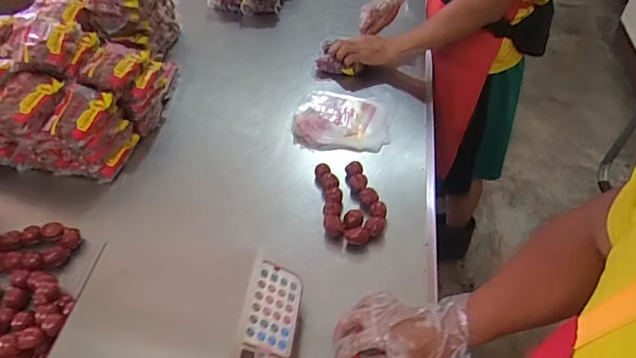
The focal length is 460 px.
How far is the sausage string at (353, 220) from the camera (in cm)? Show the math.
Edge pixels: (354, 160), (354, 247)
Physical span ≈ 17.0 cm
Span in the image = 247 - 160 = 87 px
Distance = focal length · physical span / span in the image = 460 · 17.0 / 87 = 89.9 cm
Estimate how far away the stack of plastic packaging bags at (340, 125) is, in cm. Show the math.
Edge pixels: (292, 117), (389, 128)
Physical span ≈ 23.1 cm
Span in the image = √((389 - 292)² + (128 - 117)²) = 98 px
Distance = focal length · physical span / span in the image = 460 · 23.1 / 98 = 108.4 cm
